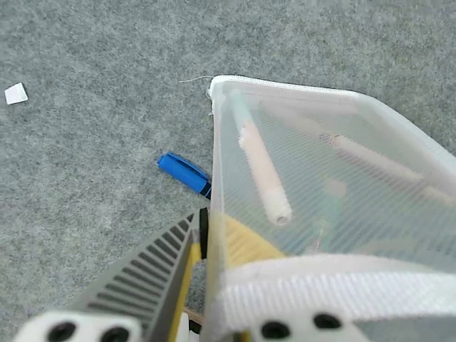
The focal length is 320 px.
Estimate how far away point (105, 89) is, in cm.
23.3
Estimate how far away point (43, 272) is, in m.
0.24
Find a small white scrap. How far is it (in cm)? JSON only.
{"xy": [16, 93], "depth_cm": 22.6}
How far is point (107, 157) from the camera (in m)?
0.23
